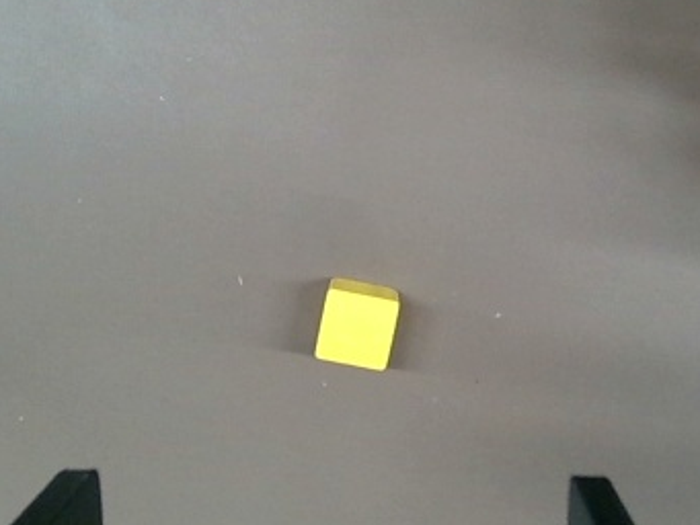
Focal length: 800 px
The small yellow block is located 37.5 cm from the end effector's fingertips.
